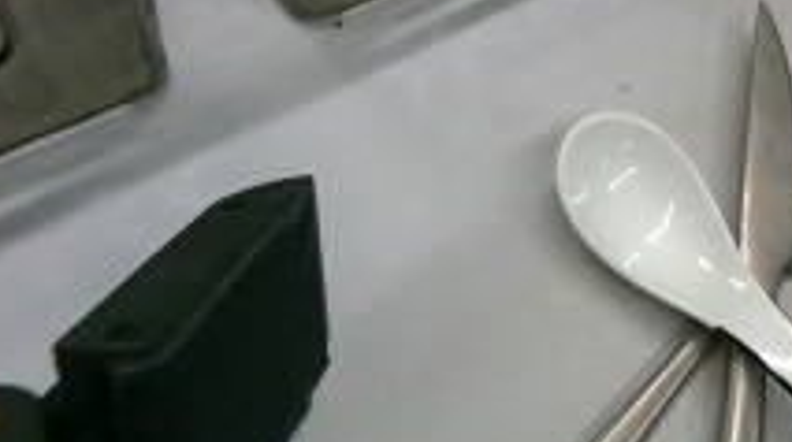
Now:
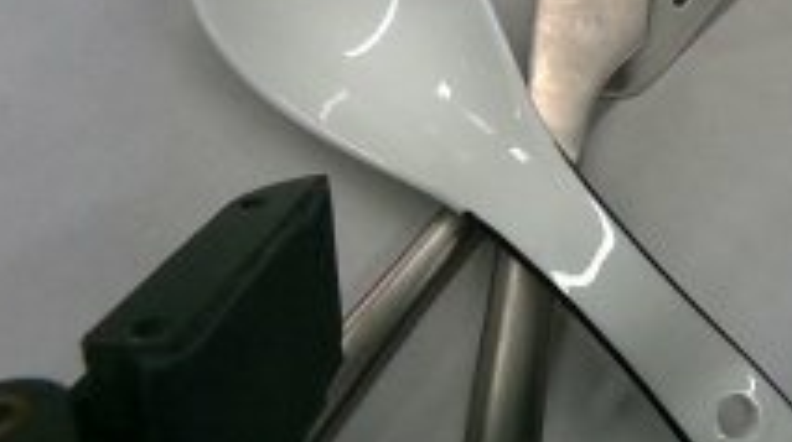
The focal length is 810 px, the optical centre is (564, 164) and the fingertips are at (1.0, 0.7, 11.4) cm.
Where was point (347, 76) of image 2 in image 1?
[642, 245]
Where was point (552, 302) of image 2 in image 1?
[765, 388]
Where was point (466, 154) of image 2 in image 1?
[711, 291]
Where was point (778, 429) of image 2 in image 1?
out of view
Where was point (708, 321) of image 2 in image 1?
out of view
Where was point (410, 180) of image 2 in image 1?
[678, 306]
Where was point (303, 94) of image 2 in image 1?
[616, 253]
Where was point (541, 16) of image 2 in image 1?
[745, 224]
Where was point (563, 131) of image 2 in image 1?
[761, 288]
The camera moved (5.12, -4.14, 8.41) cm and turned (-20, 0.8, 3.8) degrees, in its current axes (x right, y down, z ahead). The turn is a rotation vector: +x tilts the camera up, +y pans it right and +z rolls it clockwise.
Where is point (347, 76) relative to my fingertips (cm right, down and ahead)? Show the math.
In image 1: (642, 245)
Lens distortion: small
Corrected for the turn = (642, 245) rotated by (20, -0.8, -3.8) degrees = (628, -47)
Shift in x = 628 - 347 = 281 px
Pixels from centre = 628 - 564 = 64 px
Depth = (focal length * move right - pixels from centre * move ahead) / shift = (810 * 5.12 - 64 * 8.41) / 281 = (4147.2 - 538.24) / 281 = 3608.96 / 281 = 12.8 cm
Right of the camera = (x - centre x) * depth / focal length = (347 - 564) * 12.8 / 810 = -3.4 cm
Down from the camera = (y - centre y) * depth / focal length = (76 - 164) * 12.8 / 810 = -1.4 cm
From the fingertips = (right, down, depth) - fingertips = (-3.4, -1.4, 12.8) - (1.0, 0.7, 11.4) = (-4.4, -2.1, 1.4) cm
Between the fingers? no
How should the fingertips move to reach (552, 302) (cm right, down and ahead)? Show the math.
In image 1: (765, 388)
Lens distortion: small
Corrected for the turn = (765, 388) rotated by (20, -0.8, -3.8) degrees = (752, 87)
Shift in y = 87 - 302 = -215 px
Pixels from centre = 87 - 164 = -77 px
Depth = (focal length * move down - pixels from centre * move ahead) / shift = (810 * (-4.14) - (-77) * 8.41) / (-215) = (-3353.4 - (-647.57)) / (-215) = -2705.83 / (-215) = 12.6 cm
Right of the camera = (x - centre x) * depth / focal length = (552 - 564) * 12.6 / 810 = -0.2 cm
Down from the camera = (y - centre y) * depth / focal length = (302 - 164) * 12.6 / 810 = 2.1 cm
From the fingertips = (right, down, depth) - fingertips = (-0.2, 2.1, 12.6) - (1.0, 0.7, 11.4) = (-1.2, 1.4, 1.2) cm
Between the fingers? maybe
